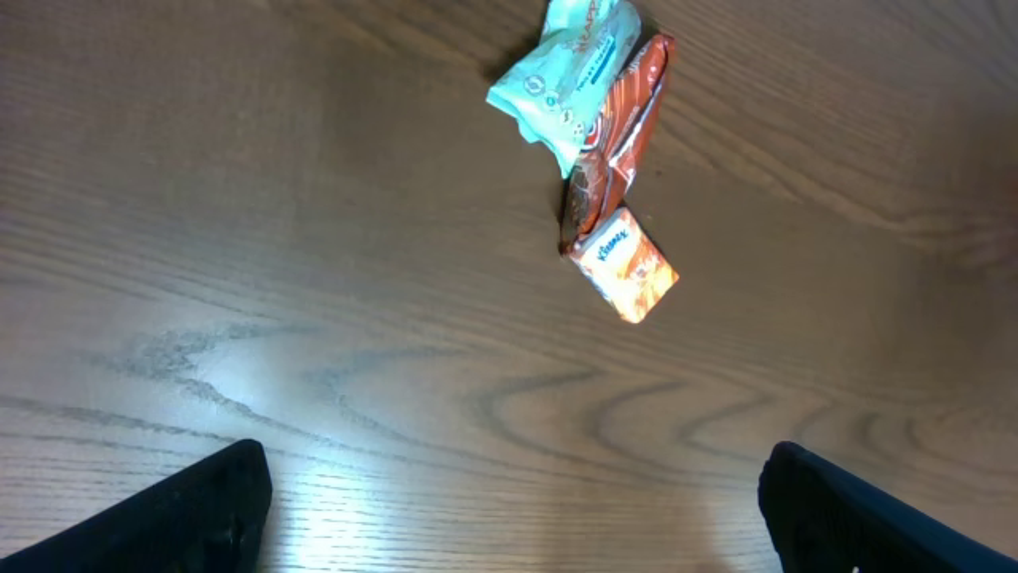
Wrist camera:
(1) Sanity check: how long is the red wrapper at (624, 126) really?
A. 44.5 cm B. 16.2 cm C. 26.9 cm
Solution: B.
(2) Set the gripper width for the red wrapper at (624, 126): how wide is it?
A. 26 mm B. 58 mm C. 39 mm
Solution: C.
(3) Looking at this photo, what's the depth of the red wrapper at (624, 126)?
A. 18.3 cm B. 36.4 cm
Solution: B.
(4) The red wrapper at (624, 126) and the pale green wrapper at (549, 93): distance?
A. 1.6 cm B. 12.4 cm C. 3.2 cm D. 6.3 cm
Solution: D.
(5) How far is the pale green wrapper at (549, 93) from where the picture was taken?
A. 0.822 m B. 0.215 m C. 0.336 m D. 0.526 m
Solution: C.
